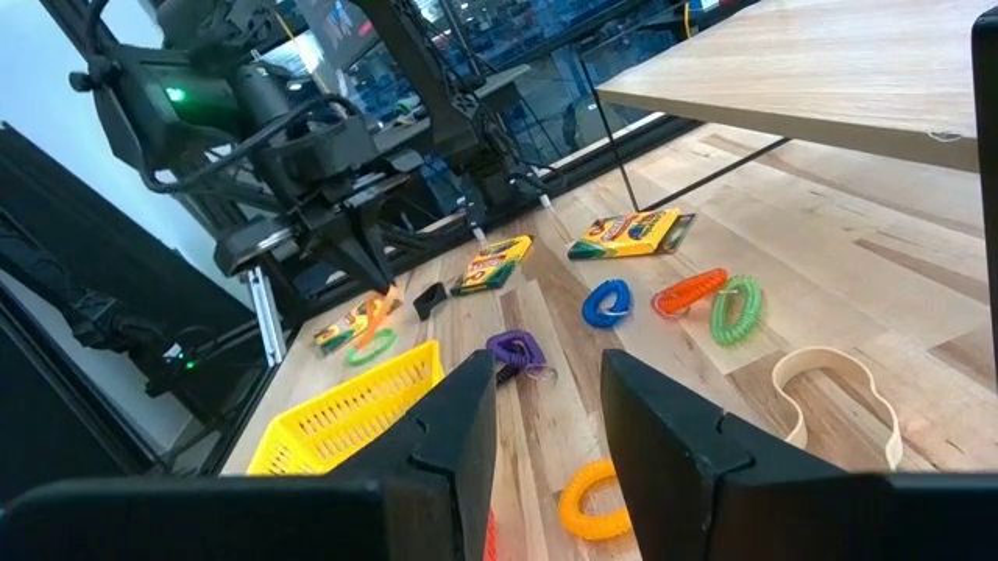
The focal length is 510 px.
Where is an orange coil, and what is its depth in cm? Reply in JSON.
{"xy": [702, 285], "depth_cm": 37.7}
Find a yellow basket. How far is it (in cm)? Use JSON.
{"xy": [320, 430], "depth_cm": 40.4}
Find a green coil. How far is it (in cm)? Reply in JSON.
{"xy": [729, 334], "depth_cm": 32.8}
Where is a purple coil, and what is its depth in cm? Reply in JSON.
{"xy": [515, 348], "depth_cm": 42.1}
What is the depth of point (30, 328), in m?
2.08
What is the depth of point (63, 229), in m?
2.10
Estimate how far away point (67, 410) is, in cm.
206.5
